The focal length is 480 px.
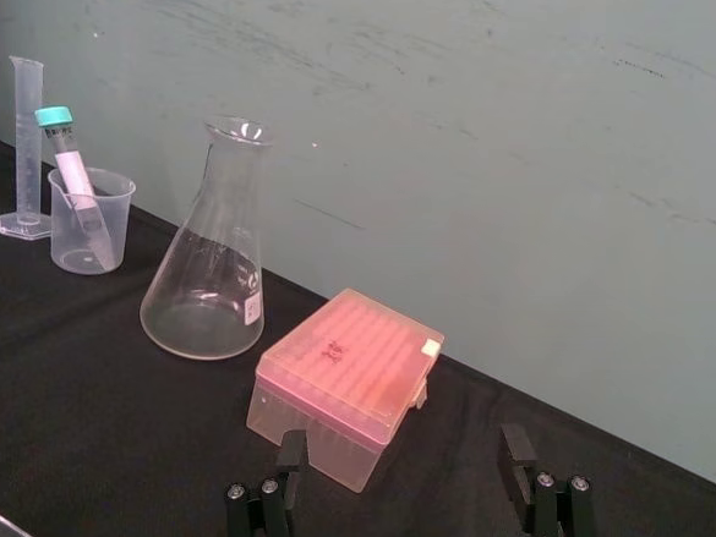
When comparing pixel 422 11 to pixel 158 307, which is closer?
pixel 158 307

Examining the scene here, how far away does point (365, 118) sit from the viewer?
62.6 centimetres

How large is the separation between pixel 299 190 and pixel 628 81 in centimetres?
42.8

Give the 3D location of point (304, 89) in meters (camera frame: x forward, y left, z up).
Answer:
(0.645, 0.071, 0.238)

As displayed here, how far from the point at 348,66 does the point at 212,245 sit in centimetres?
40.2

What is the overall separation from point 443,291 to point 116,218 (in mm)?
425

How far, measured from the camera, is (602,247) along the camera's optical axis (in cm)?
56.1

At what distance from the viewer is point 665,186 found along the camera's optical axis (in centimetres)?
51.6

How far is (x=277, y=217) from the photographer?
72.2 cm

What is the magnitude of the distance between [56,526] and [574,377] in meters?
0.58

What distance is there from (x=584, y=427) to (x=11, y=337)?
412 mm

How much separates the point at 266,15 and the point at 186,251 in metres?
0.46

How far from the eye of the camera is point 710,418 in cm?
56.8

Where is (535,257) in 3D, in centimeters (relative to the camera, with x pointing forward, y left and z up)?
(59.5, -22.2, 1.4)

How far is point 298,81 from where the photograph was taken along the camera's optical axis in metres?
0.64

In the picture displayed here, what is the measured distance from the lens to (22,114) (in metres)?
0.35

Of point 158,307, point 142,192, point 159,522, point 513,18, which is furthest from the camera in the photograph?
point 142,192

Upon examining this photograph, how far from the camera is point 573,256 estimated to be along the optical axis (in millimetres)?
577

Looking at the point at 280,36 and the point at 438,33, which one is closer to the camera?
the point at 438,33

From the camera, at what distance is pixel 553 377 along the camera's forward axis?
2.073 feet

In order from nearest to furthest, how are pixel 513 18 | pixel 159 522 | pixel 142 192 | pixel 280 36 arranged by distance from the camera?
pixel 159 522, pixel 513 18, pixel 280 36, pixel 142 192

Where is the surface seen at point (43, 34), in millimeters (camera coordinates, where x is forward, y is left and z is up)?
(778, 496, 369)
